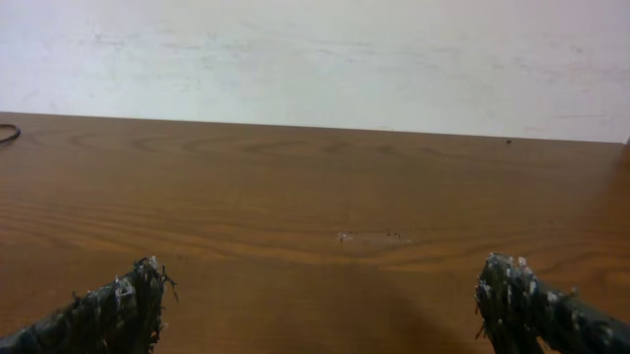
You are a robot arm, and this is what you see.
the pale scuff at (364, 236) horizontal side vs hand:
right
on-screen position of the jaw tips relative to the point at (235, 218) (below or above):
below
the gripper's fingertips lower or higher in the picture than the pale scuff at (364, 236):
lower
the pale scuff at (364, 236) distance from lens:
14 in
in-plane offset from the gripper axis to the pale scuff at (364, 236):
2 in right; 5 in down
